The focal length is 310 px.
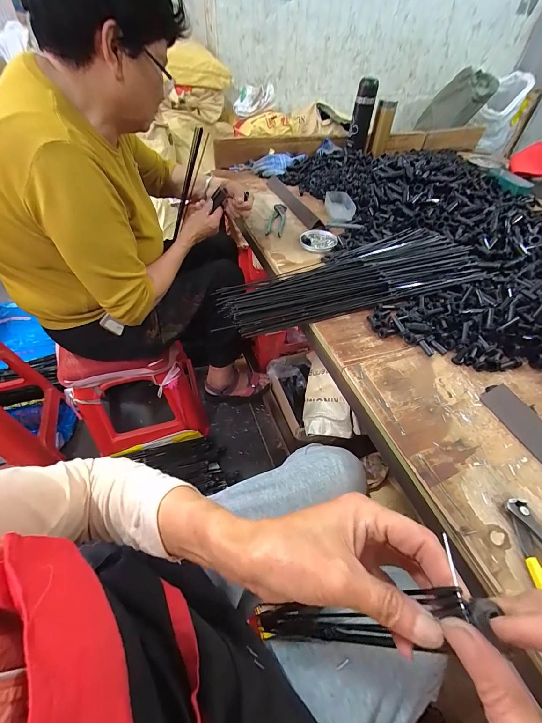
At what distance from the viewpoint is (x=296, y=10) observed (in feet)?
6.205

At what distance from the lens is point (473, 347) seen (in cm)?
52.1

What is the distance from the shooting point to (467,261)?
2.153 feet

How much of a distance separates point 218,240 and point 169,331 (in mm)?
329

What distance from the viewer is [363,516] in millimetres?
202

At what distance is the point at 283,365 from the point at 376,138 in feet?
2.814

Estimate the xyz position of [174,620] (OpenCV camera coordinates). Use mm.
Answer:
(-108, 288, 348)

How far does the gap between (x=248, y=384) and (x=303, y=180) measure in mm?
684

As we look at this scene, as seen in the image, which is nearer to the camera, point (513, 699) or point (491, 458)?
point (513, 699)

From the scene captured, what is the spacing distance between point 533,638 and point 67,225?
0.703 meters

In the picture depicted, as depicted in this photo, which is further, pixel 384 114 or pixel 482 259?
pixel 384 114

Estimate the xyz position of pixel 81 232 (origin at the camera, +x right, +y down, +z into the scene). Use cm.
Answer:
(-32.6, -22.1, 53.6)

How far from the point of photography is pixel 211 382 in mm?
1044

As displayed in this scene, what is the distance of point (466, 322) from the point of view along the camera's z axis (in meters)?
0.539

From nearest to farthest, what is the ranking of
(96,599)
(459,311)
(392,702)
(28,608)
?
1. (28,608)
2. (96,599)
3. (392,702)
4. (459,311)

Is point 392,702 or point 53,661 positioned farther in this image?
point 392,702

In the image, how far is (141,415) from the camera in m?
1.323

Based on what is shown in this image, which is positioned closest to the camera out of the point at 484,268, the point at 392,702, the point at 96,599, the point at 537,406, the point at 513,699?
the point at 513,699

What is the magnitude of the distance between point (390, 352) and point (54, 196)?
60.9 centimetres

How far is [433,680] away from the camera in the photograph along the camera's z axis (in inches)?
14.75

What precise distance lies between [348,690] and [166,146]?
2.271 meters

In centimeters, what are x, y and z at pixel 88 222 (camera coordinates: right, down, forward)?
(-31.0, -23.6, 53.0)

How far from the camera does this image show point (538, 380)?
500mm
